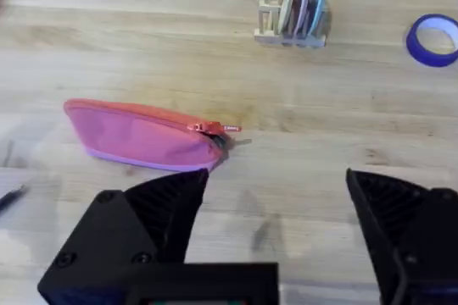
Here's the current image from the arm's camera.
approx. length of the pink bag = 22.0 centimeters
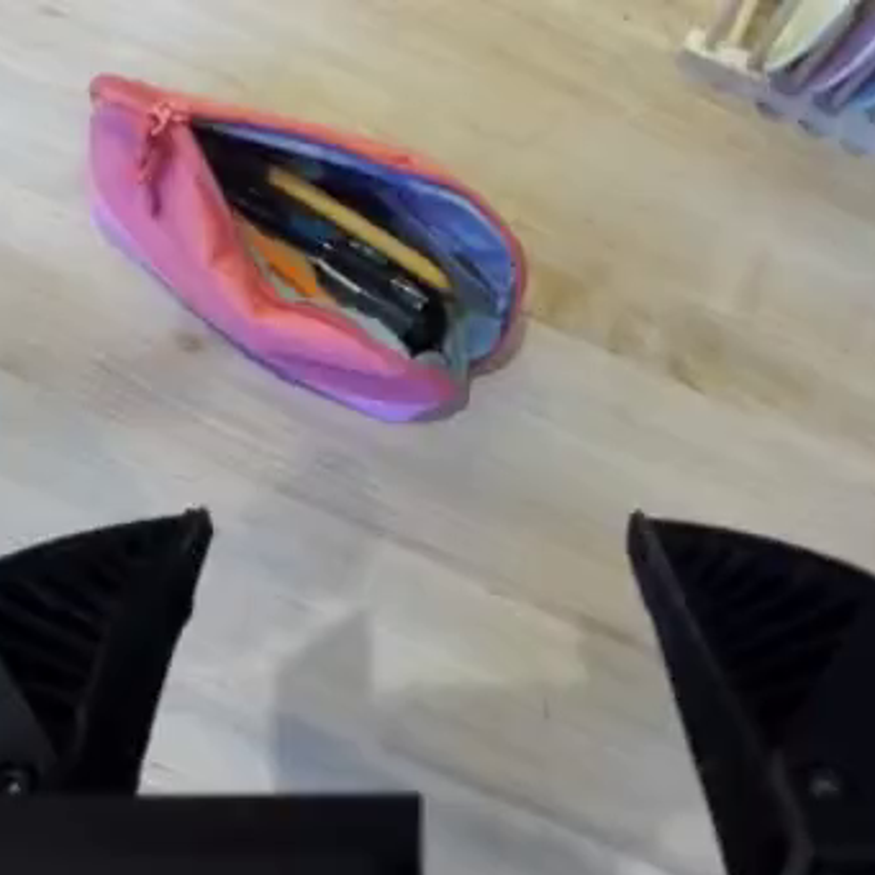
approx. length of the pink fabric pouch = 21.8 centimeters
